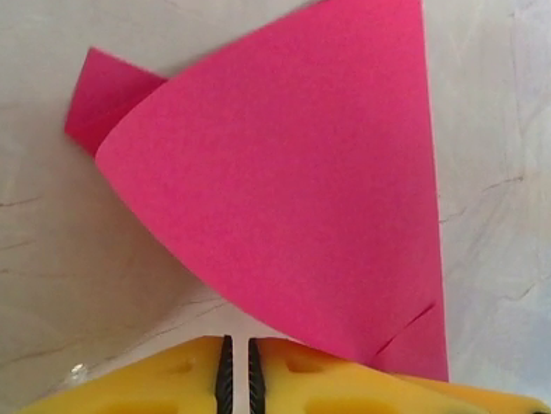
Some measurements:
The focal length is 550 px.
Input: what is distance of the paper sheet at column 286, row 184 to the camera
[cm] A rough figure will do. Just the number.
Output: 11
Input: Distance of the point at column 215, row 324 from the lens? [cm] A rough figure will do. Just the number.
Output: 11
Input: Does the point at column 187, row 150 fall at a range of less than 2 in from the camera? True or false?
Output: false
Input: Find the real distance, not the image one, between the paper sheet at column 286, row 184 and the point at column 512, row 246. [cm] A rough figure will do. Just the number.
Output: 12
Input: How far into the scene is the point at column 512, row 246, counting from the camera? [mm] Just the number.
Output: 202
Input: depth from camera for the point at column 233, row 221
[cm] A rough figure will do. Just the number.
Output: 11
